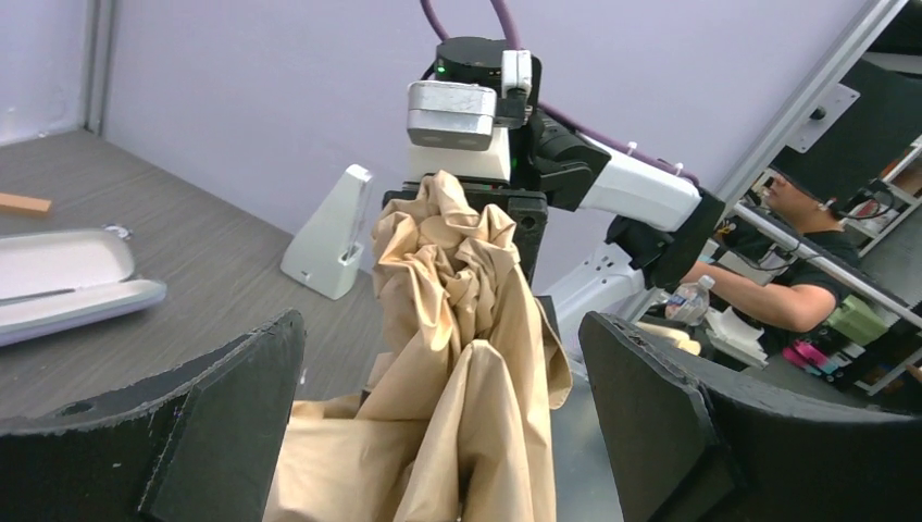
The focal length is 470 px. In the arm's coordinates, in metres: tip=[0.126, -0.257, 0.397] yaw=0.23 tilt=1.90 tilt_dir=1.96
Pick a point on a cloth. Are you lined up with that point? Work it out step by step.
Cloth: pixel (427, 454)
Going straight down, the gripper lands at: (374, 456)
Gap right in the picture ≈ 0.016 m
Gap up in the picture ≈ -0.005 m
Picture right, in the arm's axes = (cos(yaw), sin(yaw)) = (cos(0.23), sin(0.23)) = (0.974, 0.228)
Picture up, in the arm's axes = (-sin(yaw), cos(yaw)) = (-0.228, 0.974)
Move = gap right × picture right + gap up × picture up = 0.016 × (0.974, 0.228) + (-0.005) × (-0.228, 0.974) = (0.017, -0.001) m
New position = tip + move = (0.126, -0.257) + (0.017, -0.001) = (0.143, -0.258) m
Length of the move = √(0.017² + (-0.001)²) = 0.017 m
Lined up (within 0.02 m)? 0.017 < 0.02, so yes
